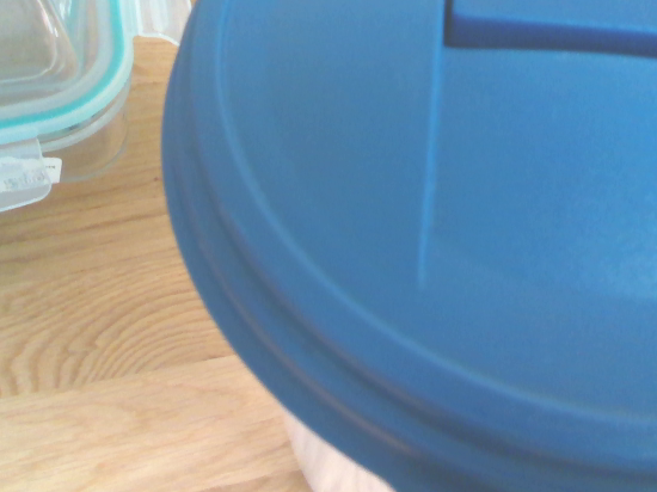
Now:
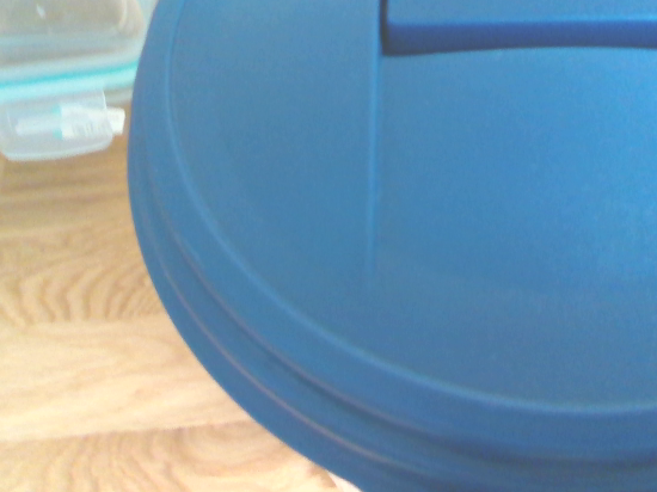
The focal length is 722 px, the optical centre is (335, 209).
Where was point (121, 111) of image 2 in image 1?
[57, 160]
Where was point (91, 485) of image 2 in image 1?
out of view
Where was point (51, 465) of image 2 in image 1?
out of view
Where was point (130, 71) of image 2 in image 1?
[68, 115]
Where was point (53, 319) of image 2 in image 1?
out of view
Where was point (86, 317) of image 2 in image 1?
[35, 389]
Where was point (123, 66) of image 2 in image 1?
[59, 110]
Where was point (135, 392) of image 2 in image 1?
[98, 467]
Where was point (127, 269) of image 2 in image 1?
[76, 331]
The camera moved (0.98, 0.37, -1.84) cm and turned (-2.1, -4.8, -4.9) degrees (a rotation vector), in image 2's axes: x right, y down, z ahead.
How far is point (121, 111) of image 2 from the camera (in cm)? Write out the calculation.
Same point in image 1: (57, 160)
Lens distortion: small
Corrected for the turn = (57, 160) rotated by (2.1, 4.8, 4.9) degrees = (130, 115)
Shift in x = 130 - 121 = 9 px, too small to triangulate
Depth by eye ≈ 33.7 cm
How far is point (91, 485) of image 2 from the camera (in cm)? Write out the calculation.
Same point in image 1: out of view, so can't triangulate
Depth by eye ≈ 29.4 cm
